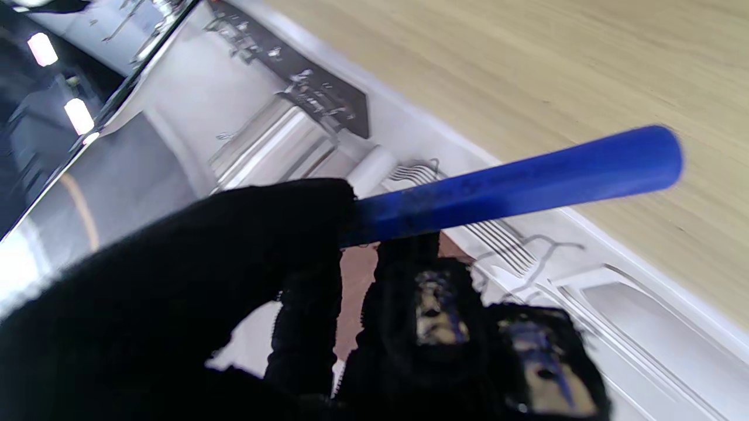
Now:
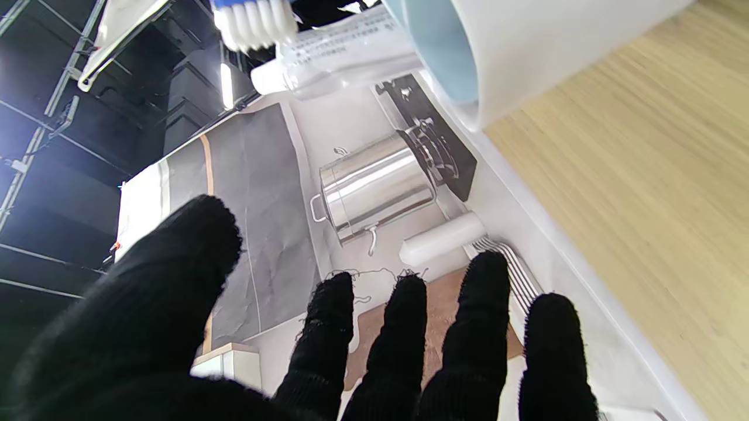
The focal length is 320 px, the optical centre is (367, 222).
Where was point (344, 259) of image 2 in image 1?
hidden
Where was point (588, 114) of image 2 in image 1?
out of view
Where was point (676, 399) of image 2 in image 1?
[605, 236]
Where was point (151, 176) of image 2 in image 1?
[16, 245]
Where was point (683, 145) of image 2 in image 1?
out of view
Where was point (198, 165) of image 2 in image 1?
[70, 209]
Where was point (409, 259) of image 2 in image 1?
hidden
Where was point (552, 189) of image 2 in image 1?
[441, 86]
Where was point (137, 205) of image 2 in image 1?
[12, 283]
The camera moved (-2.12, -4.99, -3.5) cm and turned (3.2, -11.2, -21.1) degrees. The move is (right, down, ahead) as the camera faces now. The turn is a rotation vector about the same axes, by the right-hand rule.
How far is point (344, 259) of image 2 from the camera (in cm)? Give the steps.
Same point in image 1: hidden, so can't triangulate
Depth: about 72.6 cm
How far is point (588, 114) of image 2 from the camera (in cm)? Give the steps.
Same point in image 1: out of view, so can't triangulate
Depth: about 26.2 cm
